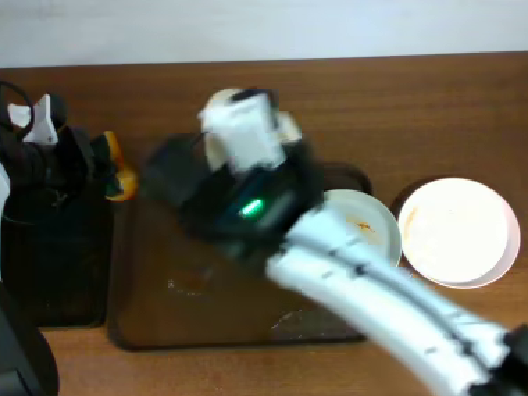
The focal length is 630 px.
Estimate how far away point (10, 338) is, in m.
0.493
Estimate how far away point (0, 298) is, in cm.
48.7
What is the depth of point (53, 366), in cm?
55.9
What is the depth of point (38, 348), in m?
0.535
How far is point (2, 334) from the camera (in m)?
0.491
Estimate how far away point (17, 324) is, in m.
0.504
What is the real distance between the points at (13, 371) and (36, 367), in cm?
1.8
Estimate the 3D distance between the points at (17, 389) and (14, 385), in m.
0.004
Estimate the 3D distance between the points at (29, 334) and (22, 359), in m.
0.030
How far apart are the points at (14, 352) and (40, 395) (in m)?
0.045
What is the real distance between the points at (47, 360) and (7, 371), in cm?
4.4
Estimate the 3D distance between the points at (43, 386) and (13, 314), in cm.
6.6
